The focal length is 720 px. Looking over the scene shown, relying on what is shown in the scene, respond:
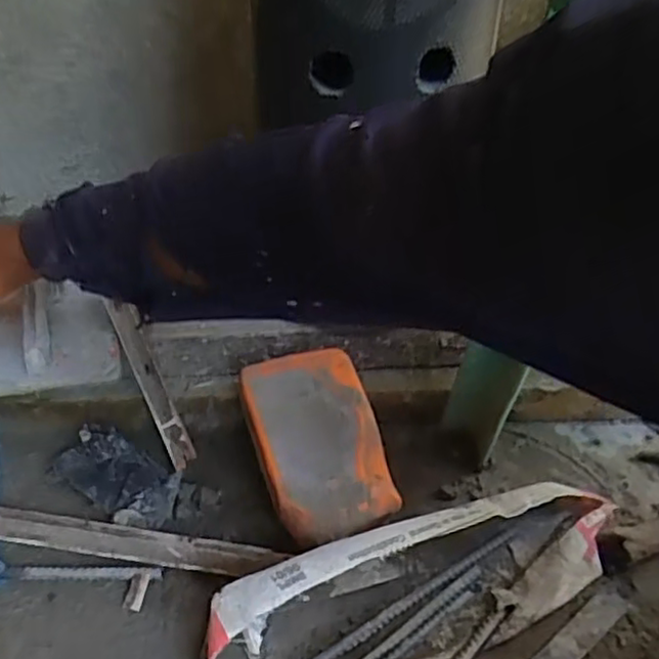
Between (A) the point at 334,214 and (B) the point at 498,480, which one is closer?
(A) the point at 334,214

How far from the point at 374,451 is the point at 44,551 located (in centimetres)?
31.2

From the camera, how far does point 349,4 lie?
0.58 meters

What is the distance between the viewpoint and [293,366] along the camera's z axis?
69.5cm

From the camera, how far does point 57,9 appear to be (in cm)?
80.3

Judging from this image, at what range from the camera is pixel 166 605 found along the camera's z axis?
1.921ft

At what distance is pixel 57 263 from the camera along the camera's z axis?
49.5cm

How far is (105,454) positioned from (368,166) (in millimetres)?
431

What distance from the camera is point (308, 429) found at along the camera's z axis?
65.8 cm

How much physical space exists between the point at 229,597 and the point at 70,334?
34.0 centimetres

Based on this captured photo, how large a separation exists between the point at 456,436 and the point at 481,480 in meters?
0.05

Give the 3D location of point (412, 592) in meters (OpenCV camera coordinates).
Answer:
(0.072, 0.228, 0.609)

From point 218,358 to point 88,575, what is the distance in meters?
0.26

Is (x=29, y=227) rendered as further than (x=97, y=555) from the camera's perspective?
No

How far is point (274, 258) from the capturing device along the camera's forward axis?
0.43 meters

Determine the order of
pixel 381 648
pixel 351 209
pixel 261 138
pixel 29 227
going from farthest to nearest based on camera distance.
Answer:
pixel 381 648
pixel 29 227
pixel 261 138
pixel 351 209

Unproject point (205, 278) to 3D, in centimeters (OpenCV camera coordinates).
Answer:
(-8.0, -3.1, 45.7)

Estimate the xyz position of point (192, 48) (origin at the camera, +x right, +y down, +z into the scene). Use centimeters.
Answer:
(-16.0, -31.9, 85.6)

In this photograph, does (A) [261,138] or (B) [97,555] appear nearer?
(A) [261,138]

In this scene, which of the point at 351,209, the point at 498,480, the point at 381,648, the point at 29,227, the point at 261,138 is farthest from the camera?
the point at 498,480

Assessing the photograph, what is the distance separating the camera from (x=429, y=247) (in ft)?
1.09

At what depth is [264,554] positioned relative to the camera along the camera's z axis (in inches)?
23.66

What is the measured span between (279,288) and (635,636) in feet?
1.42
